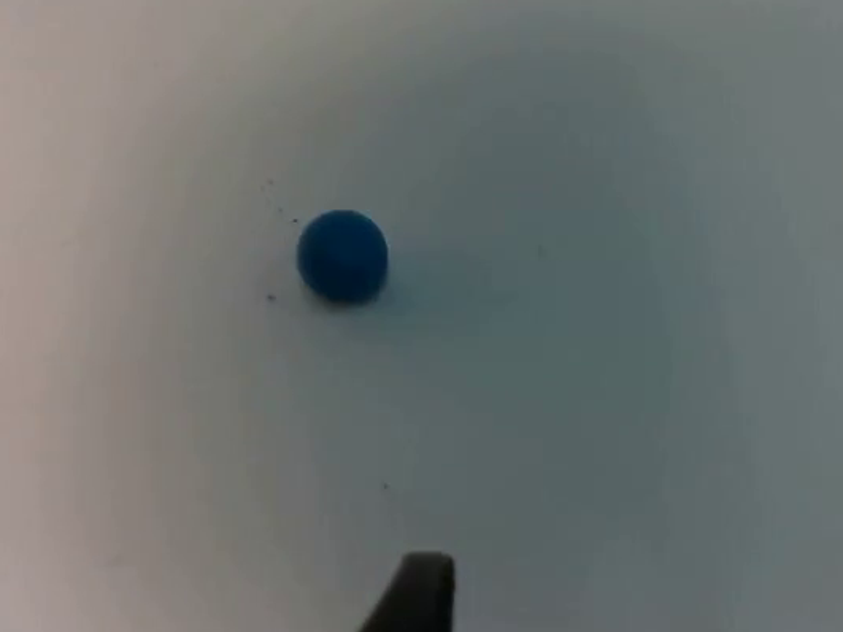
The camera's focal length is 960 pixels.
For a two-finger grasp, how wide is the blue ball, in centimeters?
roughly 3.9 cm

